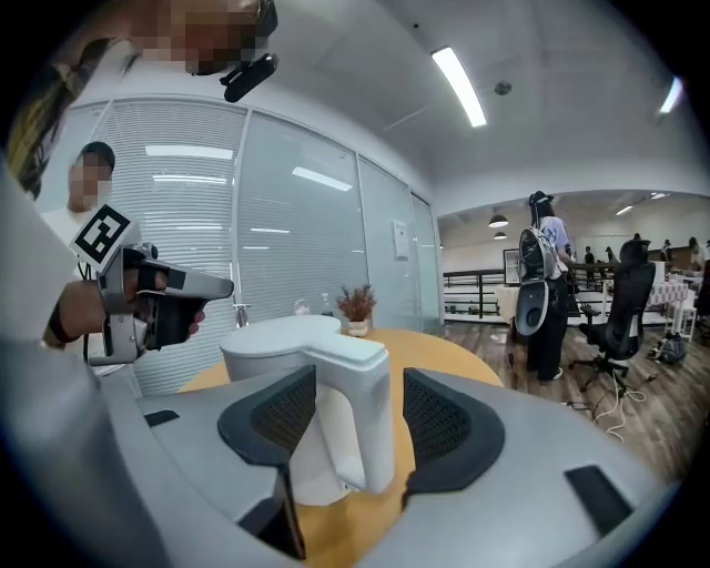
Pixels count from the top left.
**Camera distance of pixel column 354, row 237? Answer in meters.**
That's 1.410 meters.

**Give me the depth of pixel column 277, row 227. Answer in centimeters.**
Maybe 96.2 centimeters.

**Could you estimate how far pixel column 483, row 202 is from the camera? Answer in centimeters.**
The depth is 225.0 centimeters.

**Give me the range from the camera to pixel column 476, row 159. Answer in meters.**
I'd estimate 2.169 meters.

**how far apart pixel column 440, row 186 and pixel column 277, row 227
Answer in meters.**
The distance is about 3.110 meters.

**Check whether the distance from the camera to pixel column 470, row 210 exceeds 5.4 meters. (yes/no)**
No.

